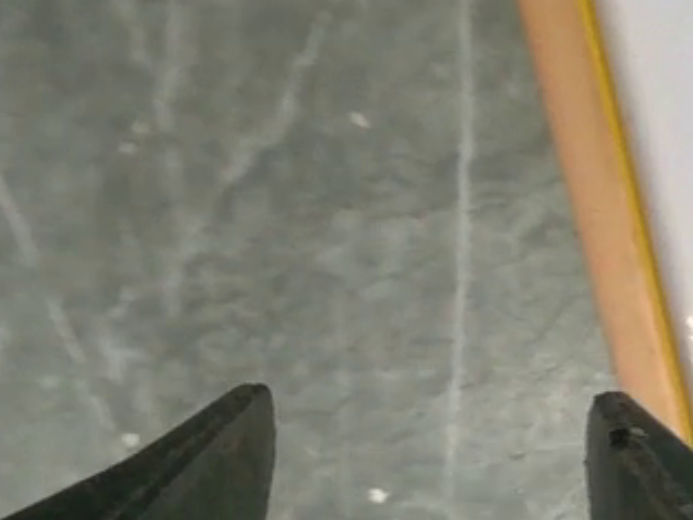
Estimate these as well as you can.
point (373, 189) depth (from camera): 11.4 in
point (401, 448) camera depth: 12.5 in
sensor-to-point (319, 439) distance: 13.2 in
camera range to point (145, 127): 12.9 in
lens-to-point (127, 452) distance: 15.5 in
